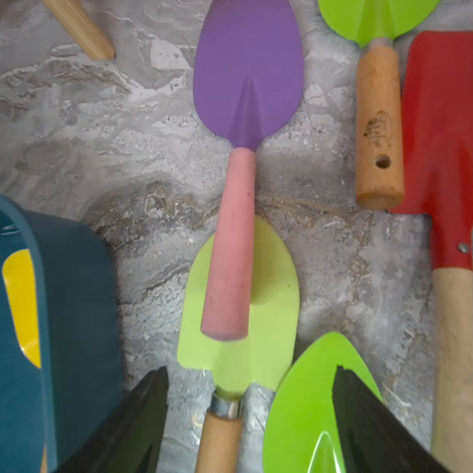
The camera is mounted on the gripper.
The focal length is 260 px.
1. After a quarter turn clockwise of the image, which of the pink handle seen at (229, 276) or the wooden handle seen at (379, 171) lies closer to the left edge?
the pink handle
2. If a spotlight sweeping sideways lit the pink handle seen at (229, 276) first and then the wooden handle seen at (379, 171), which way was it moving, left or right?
right
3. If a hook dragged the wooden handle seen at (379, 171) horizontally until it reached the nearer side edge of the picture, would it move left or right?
right
